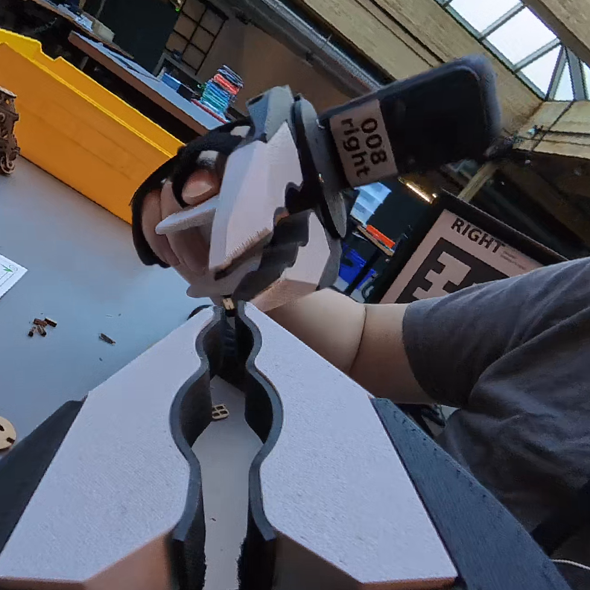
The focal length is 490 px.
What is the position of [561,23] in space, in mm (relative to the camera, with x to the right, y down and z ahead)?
(2141, -2182, 4671)

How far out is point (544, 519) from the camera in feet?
1.041

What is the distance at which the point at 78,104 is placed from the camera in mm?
563

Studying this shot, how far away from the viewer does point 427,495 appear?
0.076m

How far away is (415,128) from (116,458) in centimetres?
23.4

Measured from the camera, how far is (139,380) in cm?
9.7

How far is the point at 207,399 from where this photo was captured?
10.2 centimetres

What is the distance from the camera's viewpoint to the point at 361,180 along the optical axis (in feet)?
0.960

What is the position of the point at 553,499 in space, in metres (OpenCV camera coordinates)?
(0.164, 0.135, 0.323)

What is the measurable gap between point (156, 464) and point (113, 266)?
443 mm

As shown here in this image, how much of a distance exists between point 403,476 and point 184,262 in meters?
0.207

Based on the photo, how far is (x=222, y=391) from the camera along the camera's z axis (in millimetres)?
411

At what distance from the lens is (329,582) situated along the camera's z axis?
0.062m

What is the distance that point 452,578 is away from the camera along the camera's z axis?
64 mm

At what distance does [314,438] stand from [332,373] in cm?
2.2

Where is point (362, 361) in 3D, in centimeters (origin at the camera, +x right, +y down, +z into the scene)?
(6.4, 7.1, 49.4)
